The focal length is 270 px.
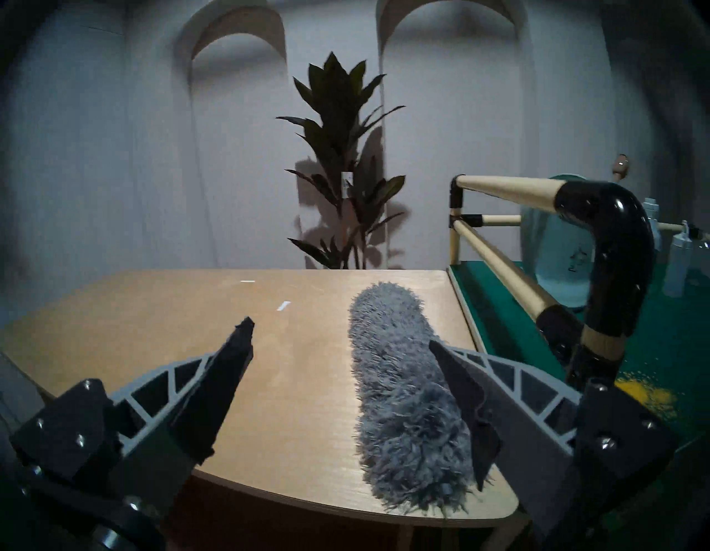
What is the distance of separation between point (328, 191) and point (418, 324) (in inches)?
44.85

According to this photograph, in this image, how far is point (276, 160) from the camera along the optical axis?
1670 millimetres

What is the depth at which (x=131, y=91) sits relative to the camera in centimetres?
145.6

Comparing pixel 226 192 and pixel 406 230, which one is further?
pixel 226 192

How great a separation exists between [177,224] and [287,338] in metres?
1.721

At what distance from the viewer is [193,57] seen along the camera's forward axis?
153.5 cm

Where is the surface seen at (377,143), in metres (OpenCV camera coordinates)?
(0.148, -0.681, 1.373)

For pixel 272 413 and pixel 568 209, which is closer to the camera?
pixel 568 209

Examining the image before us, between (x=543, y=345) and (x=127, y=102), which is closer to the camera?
(x=543, y=345)

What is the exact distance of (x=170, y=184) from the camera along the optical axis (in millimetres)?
1648

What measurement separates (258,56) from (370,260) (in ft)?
4.728

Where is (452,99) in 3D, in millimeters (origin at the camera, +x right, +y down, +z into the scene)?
(585, -978, 1401)

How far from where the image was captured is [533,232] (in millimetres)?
388

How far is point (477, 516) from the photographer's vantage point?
0.173m

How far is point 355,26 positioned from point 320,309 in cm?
148.1

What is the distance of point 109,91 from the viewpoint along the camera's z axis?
1.333 metres

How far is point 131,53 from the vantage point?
136.0 cm

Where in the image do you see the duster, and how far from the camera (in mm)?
(403, 404), 223 mm
